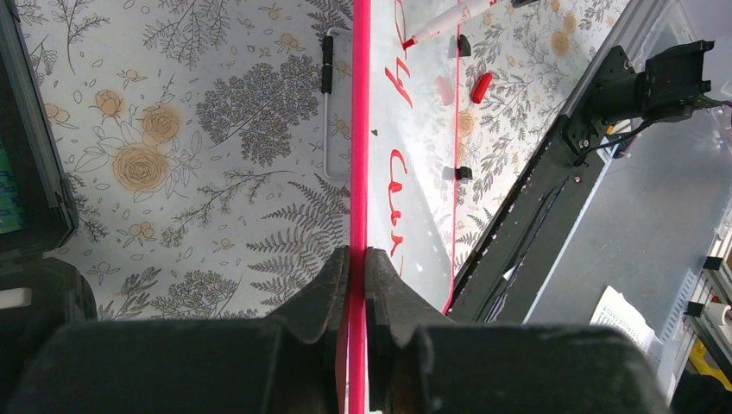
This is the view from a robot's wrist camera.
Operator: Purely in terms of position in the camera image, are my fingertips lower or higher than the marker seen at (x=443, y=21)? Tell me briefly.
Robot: The fingertips are lower in the camera image.
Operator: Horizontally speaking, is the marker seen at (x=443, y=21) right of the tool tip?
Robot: yep
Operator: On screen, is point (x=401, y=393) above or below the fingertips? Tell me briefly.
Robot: Point (x=401, y=393) appears below the fingertips in the image.
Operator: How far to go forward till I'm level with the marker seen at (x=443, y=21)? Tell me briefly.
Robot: 10.9 centimeters along the approach axis.
